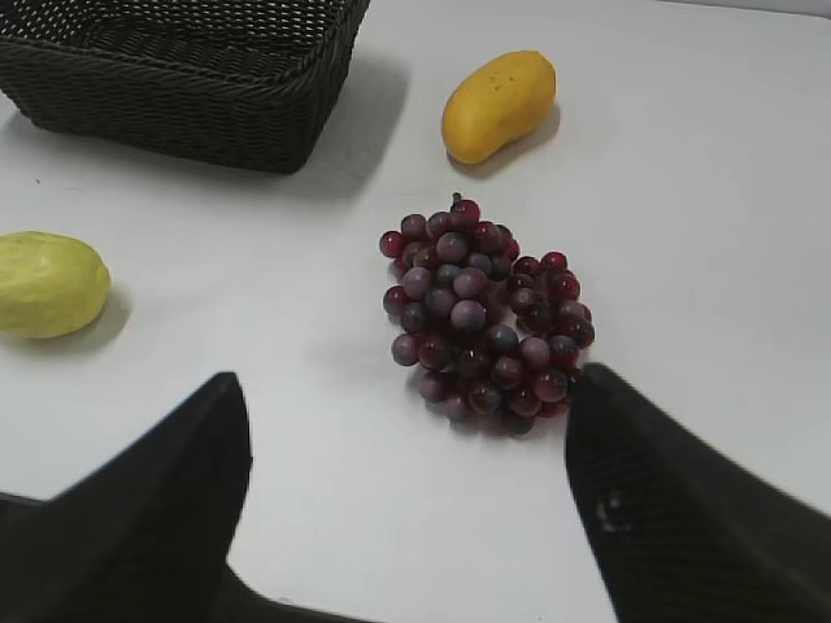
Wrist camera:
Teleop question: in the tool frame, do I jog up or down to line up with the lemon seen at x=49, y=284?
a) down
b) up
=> a
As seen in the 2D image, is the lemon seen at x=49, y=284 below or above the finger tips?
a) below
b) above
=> b
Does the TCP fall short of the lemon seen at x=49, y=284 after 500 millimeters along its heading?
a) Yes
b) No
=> b
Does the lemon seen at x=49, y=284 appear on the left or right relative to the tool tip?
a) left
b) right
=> a
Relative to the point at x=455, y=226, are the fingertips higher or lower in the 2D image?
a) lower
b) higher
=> a
